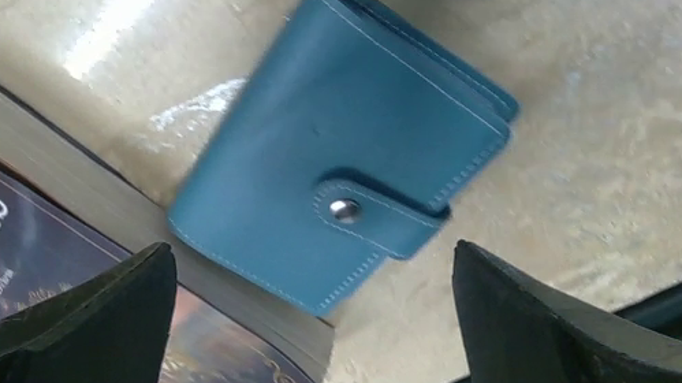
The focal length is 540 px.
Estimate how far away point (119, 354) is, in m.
0.105
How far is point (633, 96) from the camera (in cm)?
16.4
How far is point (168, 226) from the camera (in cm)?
20.6
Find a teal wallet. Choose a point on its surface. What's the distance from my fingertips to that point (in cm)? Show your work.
Where the fingertips would meet: pixel (313, 255), depth: about 14.9 cm
Teal wallet: pixel (330, 171), depth: about 17.2 cm
Ahead = object depth - fingertip depth = 17.2 - 14.9 = 2.3 cm
Right of the fingertips: about 0.5 cm
Down from the fingertips: about -2.4 cm
Straight-line distance = sqrt(ahead^2 + right^2 + down^2) = sqrt(2.3^2 + 0.5^2 + (-2.4)^2) = 3.4 cm
